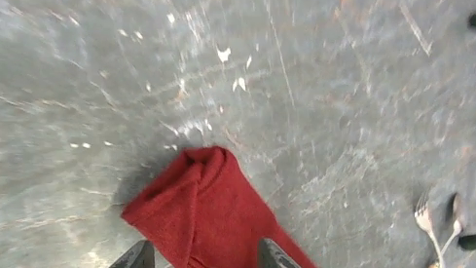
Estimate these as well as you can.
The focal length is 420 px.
Left or right: which way must the jaws travel to line up with the fork @ [421, 209]?
right
How far from the tips of my gripper is the red napkin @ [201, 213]?
approximately 145 mm
Give the along-axis distance from the fingertip plane to the fork @ [421, 209].
approximately 197 mm
